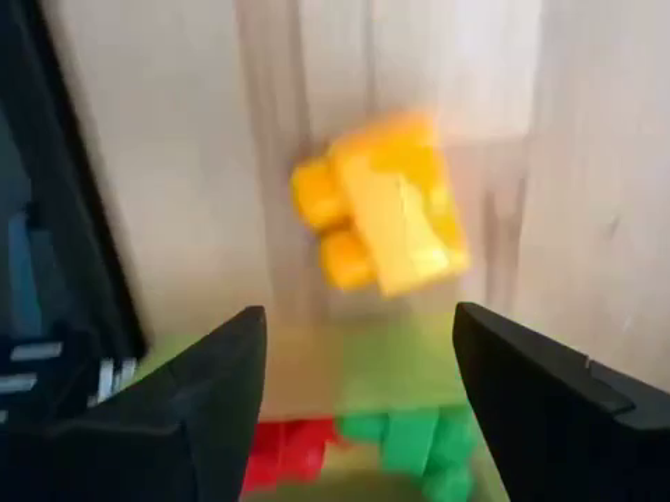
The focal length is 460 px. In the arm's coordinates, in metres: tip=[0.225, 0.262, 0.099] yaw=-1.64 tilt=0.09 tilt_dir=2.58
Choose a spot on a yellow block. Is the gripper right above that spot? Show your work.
Yellow block: at (385, 202)
Where the gripper would land: (354, 219)
Gap right in the image ≈ 0.012 m
Gap up in the image ≈ 0.007 m
Image right, in the arm's axes = (cos(yaw), sin(yaw)) = (cos(-1.64), sin(-1.64)) = (-0.069, -0.998)
Image up, in the arm's axes = (-sin(yaw), cos(yaw)) = (0.998, -0.069)
Move = gap right * image right + gap up * image up = 0.012 * (-0.069, -0.998) + 0.007 * (0.998, -0.069) = (0.006, -0.012) m
Target = tip + move = (0.225, 0.262) + (0.006, -0.012) = (0.231, 0.250) m
Length of the move = sqrt(0.006^2 + (-0.012)^2) = 0.013 m
Lined up (within 0.02 m)? 0.013 < 0.02, so yes
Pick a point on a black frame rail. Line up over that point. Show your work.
Black frame rail: at (69, 209)
Where the gripper would land: (354, 219)
Gap right in the image ≈ -0.125 m
Gap up in the image ≈ -0.005 m, after correcting for the viewing angle (in raw pixels, the point is above the landing spot)
Image right, in the arm's axes = (cos(yaw), sin(yaw)) = (cos(-1.64), sin(-1.64)) = (-0.069, -0.998)
Image up, in the arm's axes = (-sin(yaw), cos(yaw)) = (0.998, -0.069)
Move = gap right * image right + gap up * image up = -0.125 * (-0.069, -0.998) + (-0.005) * (0.998, -0.069) = (0.004, 0.125) m
Target = tip + move = (0.225, 0.262) + (0.004, 0.125) = (0.229, 0.387) m
Length of the move = sqrt(0.004^2 + 0.125^2) = 0.125 m
Lined up already (within 0.02 m)? 0.125 >= 0.02, so no
